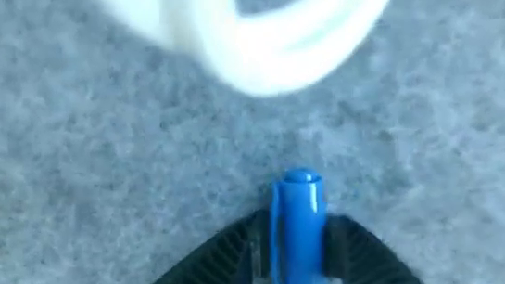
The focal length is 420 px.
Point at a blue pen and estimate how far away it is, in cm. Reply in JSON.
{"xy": [297, 210], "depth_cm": 10.7}
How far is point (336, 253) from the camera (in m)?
0.10
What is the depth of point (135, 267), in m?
0.12
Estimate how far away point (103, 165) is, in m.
0.12
